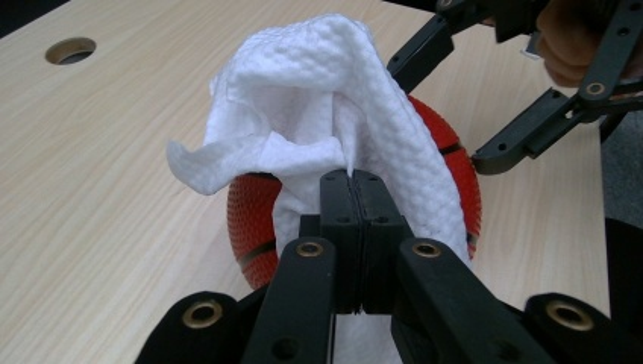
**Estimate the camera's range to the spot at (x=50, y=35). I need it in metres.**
Looks like 0.37 metres.

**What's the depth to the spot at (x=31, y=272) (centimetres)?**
I'd estimate 21 centimetres.

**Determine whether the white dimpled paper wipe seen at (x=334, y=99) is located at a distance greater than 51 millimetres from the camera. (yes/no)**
yes

